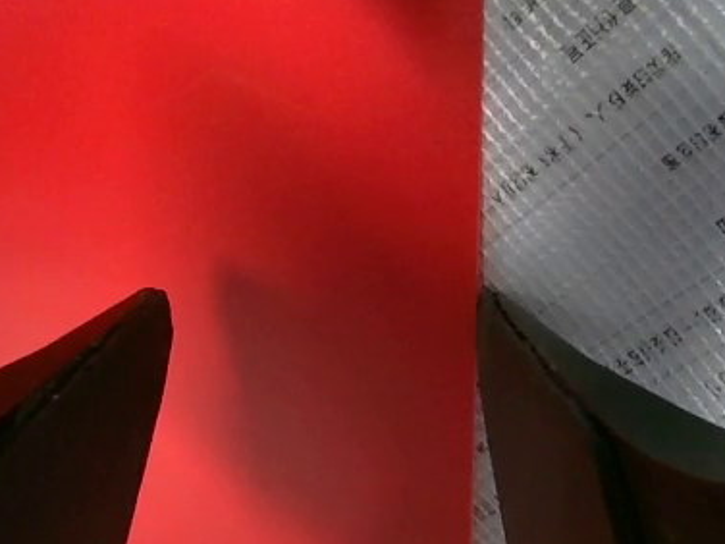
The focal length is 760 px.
Give me the depth of the spot at pixel (668, 97). Report lengths in inches. Round it. Spell it out.
Five inches.
Tell me which of the spot at pixel (461, 134) and the spot at pixel (243, 423) is more distant from the lens.
The spot at pixel (243, 423).
How far off is the spot at pixel (97, 47) from the spot at pixel (537, 494)? Report lengths in inches. Round it. Spell it out.
Five inches.
Where along the depth axis is the spot at pixel (97, 47), counting from the camera? Report lengths in inches. Round it. Spell it out.
Six inches.
distance camera the spot at pixel (29, 191)
Report lengths in inches. Round it. Spell it out.
Seven inches.
